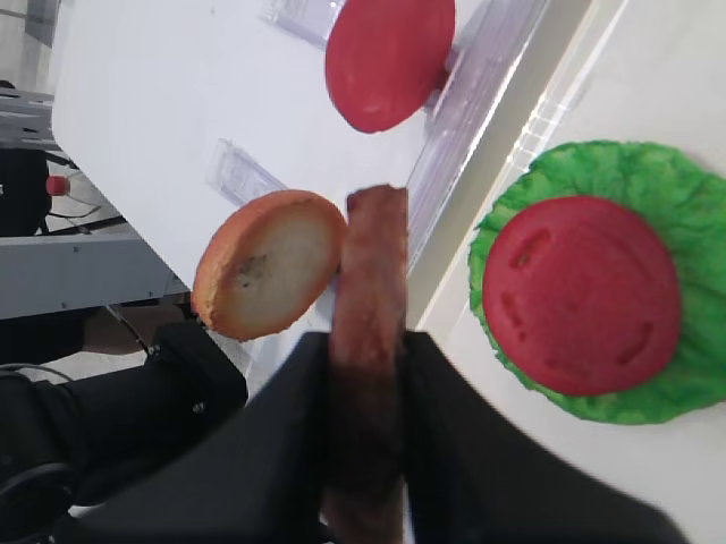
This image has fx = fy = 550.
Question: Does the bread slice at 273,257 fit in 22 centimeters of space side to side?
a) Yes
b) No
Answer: a)

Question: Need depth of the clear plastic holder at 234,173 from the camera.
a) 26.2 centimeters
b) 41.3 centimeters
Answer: b)

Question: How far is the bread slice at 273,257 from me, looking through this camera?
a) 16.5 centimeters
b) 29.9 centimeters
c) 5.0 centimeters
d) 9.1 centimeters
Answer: b)

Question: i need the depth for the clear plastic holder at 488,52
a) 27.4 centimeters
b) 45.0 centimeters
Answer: a)

